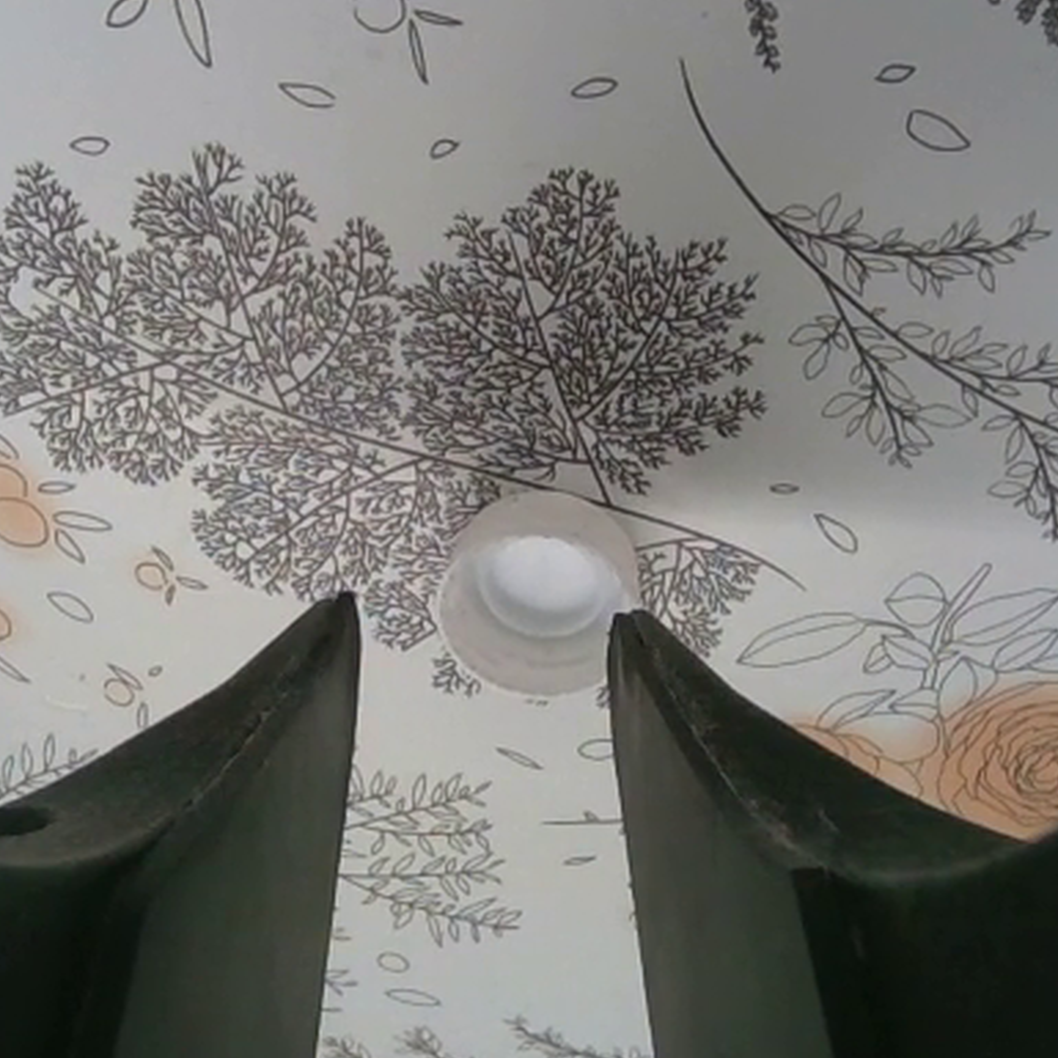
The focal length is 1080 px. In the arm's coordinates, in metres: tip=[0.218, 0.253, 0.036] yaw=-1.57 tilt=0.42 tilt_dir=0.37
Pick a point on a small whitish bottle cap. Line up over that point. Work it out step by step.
Small whitish bottle cap: at (539, 586)
Where the gripper would land: (508, 540)
Offset right in the image ≈ 0.005 m
Offset up in the image ≈ -0.008 m
Image right, in the arm's axes = (cos(yaw), sin(yaw)) = (cos(-1.57), sin(-1.57)) = (0.001, -1.000)
Image up, in the arm's axes = (-sin(yaw), cos(yaw)) = (1.000, 0.001)
Move = offset right × image right + offset up × image up = 0.005 × (0.001, -1.000) + (-0.008) × (1.000, 0.001) = (-0.008, -0.005) m
Goal = tip + move = (0.218, 0.253) + (-0.008, -0.005) = (0.210, 0.248) m
Distance to move = √((-0.008)² + (-0.005)²) = 0.009 m
Lined up already (within 0.02 m)? 0.009 < 0.02, so yes
